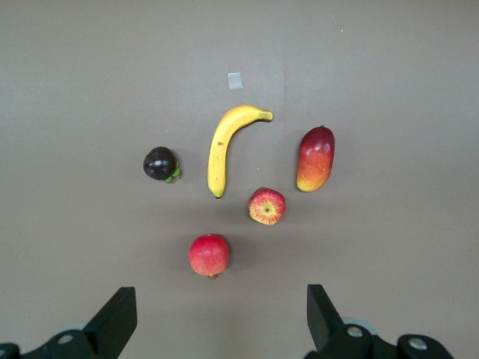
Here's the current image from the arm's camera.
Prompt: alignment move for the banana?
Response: Right by 0.7 centimeters, up by 15.0 centimeters

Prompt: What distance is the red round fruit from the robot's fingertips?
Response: Roughly 38.3 centimeters

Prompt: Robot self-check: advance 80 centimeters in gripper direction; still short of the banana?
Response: Nope

